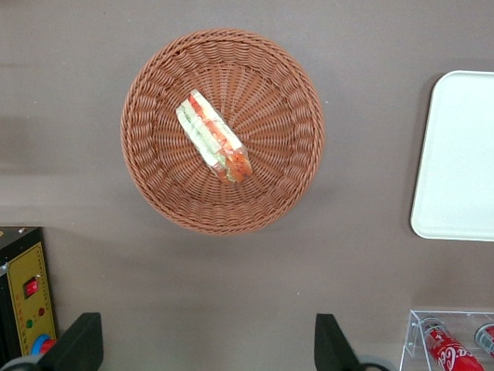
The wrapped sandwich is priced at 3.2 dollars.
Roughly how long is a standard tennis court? A standard tennis court is about 23.8 metres long.
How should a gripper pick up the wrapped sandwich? Grip it gently around the middle so the soft bread and filling aren't squashed.
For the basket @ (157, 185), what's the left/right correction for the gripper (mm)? Left: 111 mm.
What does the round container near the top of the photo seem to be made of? Woven wicker or rattan
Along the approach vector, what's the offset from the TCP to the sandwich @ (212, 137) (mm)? 325 mm.
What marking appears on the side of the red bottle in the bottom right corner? White script lettering
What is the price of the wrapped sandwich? 3.2 dollars
